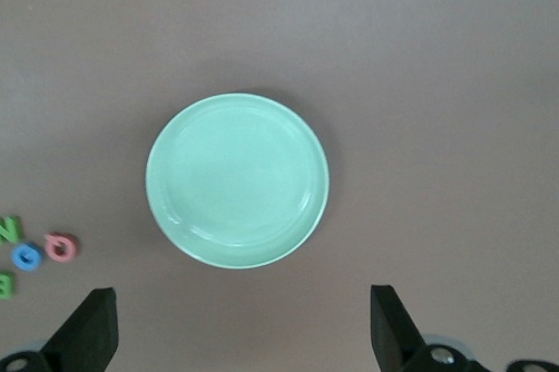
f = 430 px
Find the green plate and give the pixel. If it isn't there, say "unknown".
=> x=237, y=178
